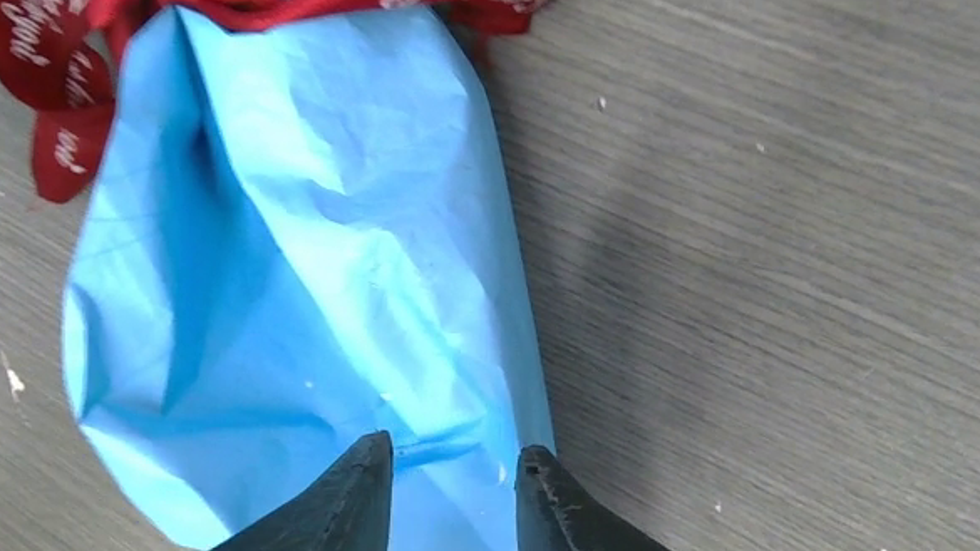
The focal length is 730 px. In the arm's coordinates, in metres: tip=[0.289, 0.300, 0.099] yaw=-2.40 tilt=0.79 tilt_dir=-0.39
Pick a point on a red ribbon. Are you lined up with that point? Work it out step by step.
Red ribbon: at (44, 5)
Where the gripper would land if lowered straight down: (502, 424)
Gap right in the picture ≈ -0.118 m
Gap up in the picture ≈ 0.102 m
Picture right, in the arm's axes = (cos(yaw), sin(yaw)) = (cos(-2.40), sin(-2.40)) = (-0.737, -0.675)
Picture up, in the arm's axes = (-sin(yaw), cos(yaw)) = (0.675, -0.737)
Move = gap right × picture right + gap up × picture up = -0.118 × (-0.737, -0.675) + 0.102 × (0.675, -0.737) = (0.156, 0.004) m
Target = tip + move = (0.289, 0.300) + (0.156, 0.004) = (0.445, 0.304) m
Distance to move = √(0.156² + 0.004²) = 0.156 m
Lined up (within 0.02 m)? 0.156 ≥ 0.02, so no
